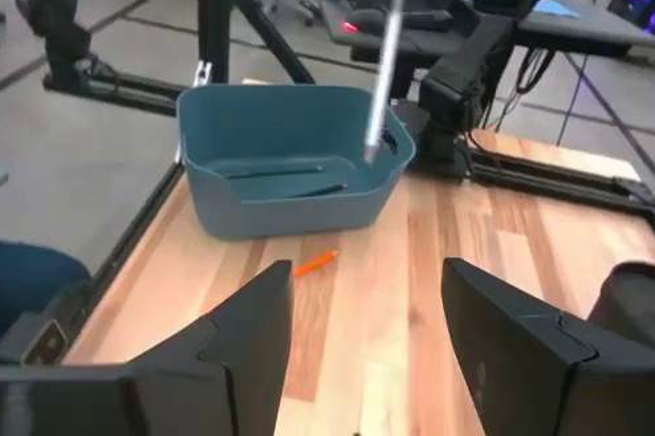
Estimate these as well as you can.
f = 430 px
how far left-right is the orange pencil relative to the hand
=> left 2 cm
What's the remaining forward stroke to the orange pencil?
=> 37 cm
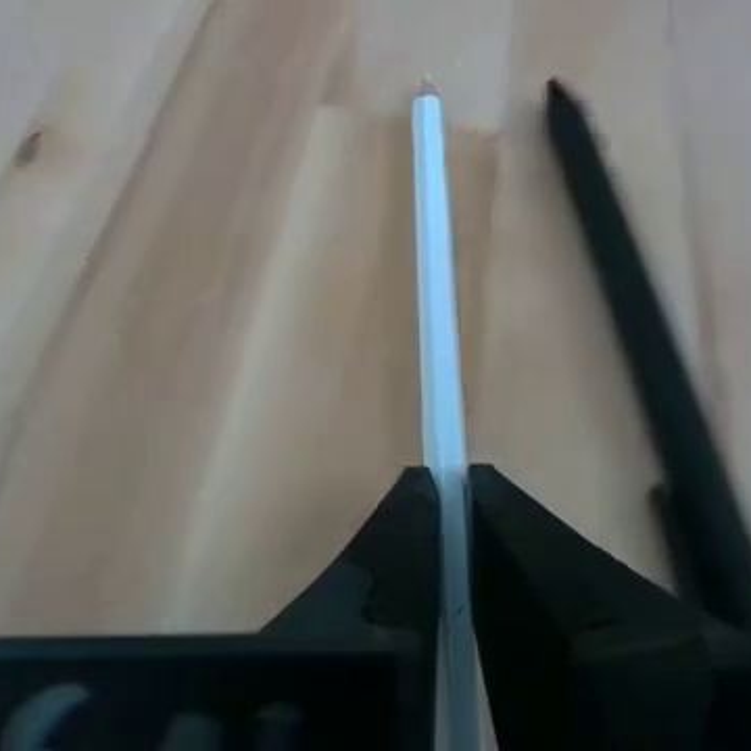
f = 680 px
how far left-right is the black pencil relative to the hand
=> right 3 cm
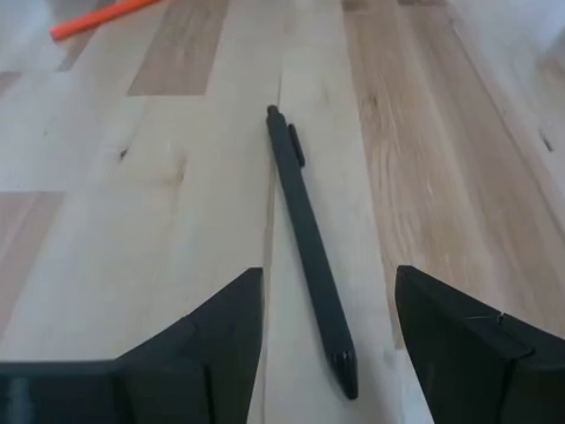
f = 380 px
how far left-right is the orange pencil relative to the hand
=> left 16 cm
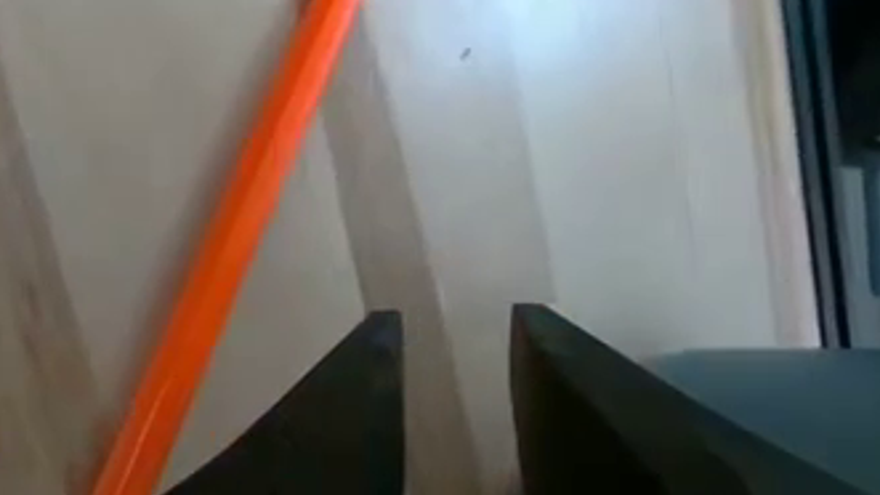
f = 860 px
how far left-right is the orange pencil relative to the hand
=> left 3 cm
